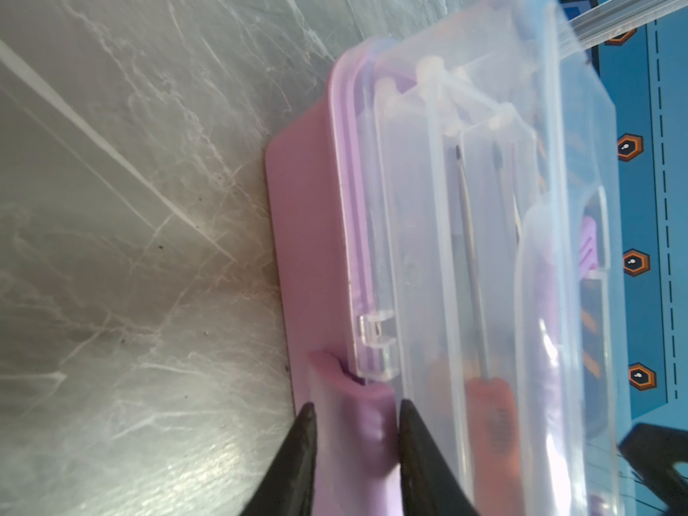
[request] From fingertips to the lilac latch at (x=353, y=425), what's the distance (centimeters)? Return JSON.
[reply] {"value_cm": 0.4}
